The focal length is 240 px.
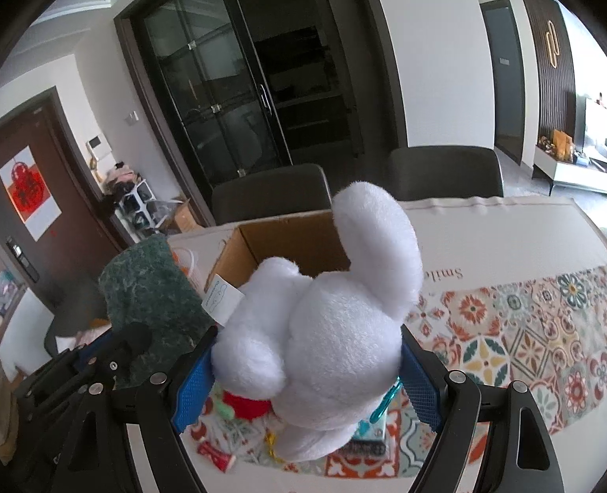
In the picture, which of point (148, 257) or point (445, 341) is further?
point (445, 341)

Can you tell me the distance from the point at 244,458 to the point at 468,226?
62.3 cm

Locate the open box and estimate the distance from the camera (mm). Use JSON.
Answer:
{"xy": [287, 247], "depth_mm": 408}

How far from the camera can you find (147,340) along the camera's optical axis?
0.409 feet

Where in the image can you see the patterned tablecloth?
[520,338]

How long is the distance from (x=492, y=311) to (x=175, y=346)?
0.44m

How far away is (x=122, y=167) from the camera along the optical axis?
4.953ft

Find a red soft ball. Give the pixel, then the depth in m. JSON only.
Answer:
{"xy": [250, 405], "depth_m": 0.265}

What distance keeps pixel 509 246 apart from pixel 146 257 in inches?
23.86

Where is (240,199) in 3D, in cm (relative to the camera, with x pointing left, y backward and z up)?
(18.9, -70.4, 14.1)

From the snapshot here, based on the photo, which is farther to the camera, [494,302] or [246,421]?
[494,302]

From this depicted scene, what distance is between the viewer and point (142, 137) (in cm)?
136.9

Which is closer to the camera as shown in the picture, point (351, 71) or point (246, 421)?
point (246, 421)

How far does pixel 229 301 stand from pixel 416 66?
4.586 ft

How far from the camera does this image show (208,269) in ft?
1.93

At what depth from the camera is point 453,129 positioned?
3.556 ft

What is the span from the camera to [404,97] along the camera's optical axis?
1.04 metres

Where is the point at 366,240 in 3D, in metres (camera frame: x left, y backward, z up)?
(-0.022, -0.084, 0.002)

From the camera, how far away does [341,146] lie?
301.5 centimetres

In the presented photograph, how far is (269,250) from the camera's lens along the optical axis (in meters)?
0.42

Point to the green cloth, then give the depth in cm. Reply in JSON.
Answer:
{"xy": [149, 294], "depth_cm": 13.9}

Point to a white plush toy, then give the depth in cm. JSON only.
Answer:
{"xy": [323, 334], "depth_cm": 8.2}
